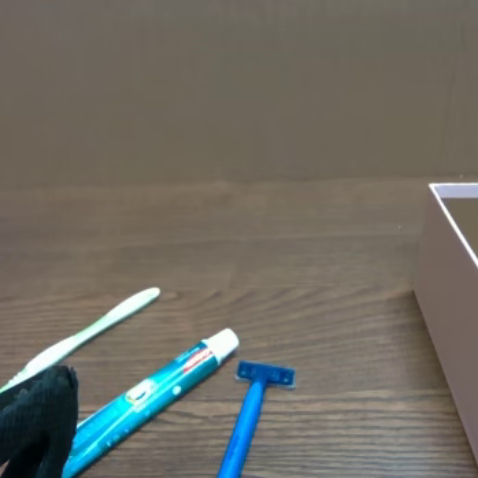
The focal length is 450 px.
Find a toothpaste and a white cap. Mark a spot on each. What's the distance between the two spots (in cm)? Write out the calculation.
Toothpaste: pixel (106, 429), depth ≈ 26.5 cm
White cap: pixel (221, 341), depth ≈ 32.0 cm
Gap across the image ≈ 7.2 cm
Depth gap = 32.0 - 26.5 = 5.5 cm
Straight-line distance = √(gap across the image² + depth gap²) = √(7.2² + 5.5²) = 9.1 cm
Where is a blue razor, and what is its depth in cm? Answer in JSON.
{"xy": [266, 374], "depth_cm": 30.6}
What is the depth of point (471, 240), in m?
0.37
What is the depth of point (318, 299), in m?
0.39
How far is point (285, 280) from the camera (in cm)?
41.7
